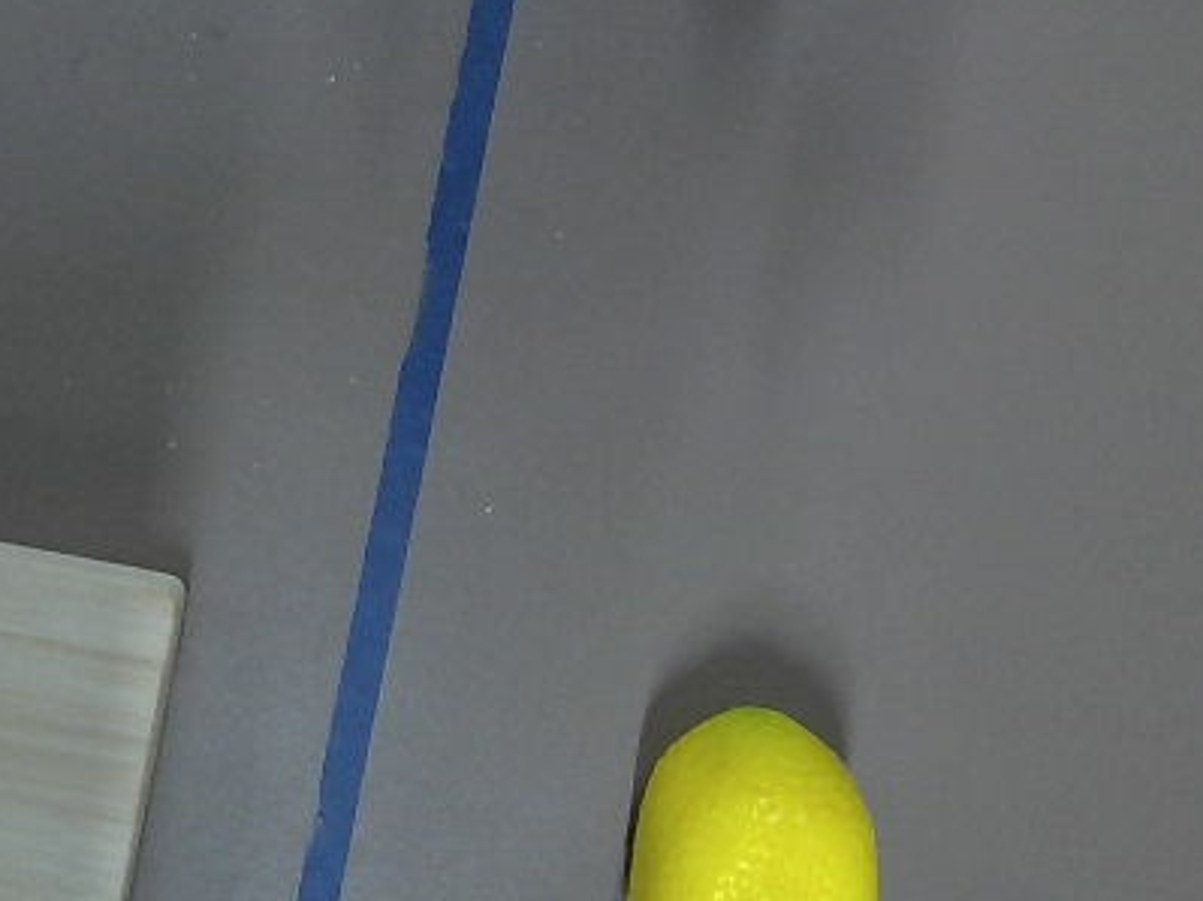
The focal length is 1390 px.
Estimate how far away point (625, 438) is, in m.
0.337
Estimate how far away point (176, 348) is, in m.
0.332
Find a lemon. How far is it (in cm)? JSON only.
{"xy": [755, 857], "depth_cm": 29.8}
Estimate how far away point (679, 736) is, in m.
0.340
